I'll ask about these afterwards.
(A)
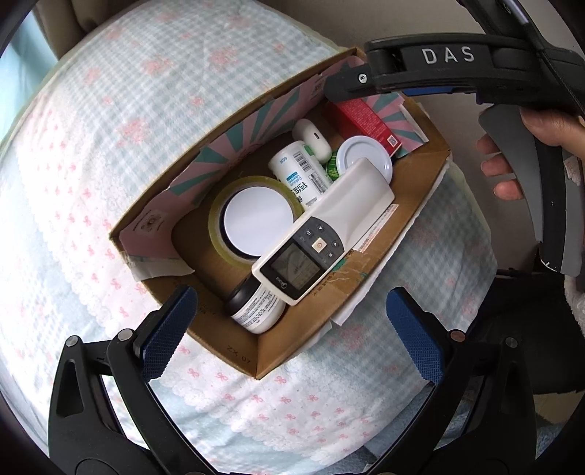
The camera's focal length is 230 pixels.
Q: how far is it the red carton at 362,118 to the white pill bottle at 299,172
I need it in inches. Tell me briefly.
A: Around 3.6 in, point to point.
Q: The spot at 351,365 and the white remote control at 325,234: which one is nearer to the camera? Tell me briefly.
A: Closer: the white remote control at 325,234
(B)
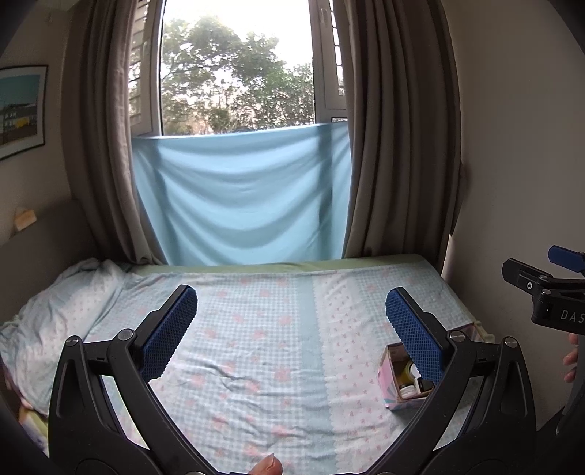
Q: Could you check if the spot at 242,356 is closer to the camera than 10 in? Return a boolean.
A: false
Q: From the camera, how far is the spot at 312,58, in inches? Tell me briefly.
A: Estimated at 33.6 in.
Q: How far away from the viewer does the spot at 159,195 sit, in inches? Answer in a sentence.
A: I'd estimate 45.5 in.
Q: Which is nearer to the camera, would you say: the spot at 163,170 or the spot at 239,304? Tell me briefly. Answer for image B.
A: The spot at 239,304, I think.
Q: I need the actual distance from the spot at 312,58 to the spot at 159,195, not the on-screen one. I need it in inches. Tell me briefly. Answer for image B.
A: 44.2 in or so.
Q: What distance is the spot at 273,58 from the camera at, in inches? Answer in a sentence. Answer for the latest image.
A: The camera is 36.1 in from the spot at 273,58.
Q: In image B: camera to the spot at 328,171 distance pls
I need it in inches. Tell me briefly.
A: Close to 43.1 in.
